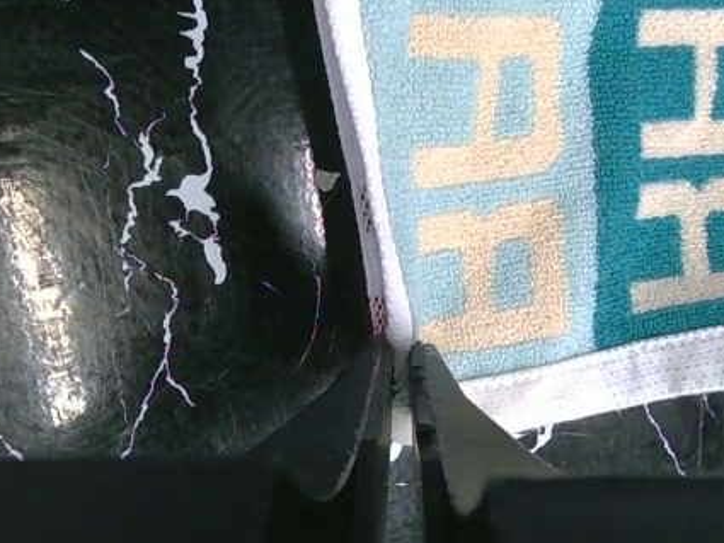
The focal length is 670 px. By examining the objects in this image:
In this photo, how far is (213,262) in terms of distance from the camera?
16.2 cm

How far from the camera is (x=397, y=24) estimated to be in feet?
0.45

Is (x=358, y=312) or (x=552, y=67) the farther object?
(x=358, y=312)

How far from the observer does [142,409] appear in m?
0.17

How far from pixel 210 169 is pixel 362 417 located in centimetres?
8.4

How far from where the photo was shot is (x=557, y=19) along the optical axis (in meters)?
0.15

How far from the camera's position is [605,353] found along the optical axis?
0.530ft

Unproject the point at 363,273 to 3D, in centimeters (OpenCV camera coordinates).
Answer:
(0.1, 0.0, 17.0)

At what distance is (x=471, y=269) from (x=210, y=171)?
0.213 ft

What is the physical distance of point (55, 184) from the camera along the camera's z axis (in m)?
0.15

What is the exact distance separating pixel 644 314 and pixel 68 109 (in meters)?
0.14

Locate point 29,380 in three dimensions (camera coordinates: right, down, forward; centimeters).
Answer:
(-7.7, 2.5, 15.9)

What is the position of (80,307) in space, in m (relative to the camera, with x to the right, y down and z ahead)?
(-0.065, 0.008, 0.158)

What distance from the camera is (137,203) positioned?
15.6 centimetres

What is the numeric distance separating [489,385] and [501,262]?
0.03 meters

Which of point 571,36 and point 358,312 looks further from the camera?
point 358,312

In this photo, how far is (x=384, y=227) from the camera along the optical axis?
5.77 inches

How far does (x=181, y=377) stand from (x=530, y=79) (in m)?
0.11

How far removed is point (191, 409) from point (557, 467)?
112mm

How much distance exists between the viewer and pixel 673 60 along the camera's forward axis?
0.506 ft
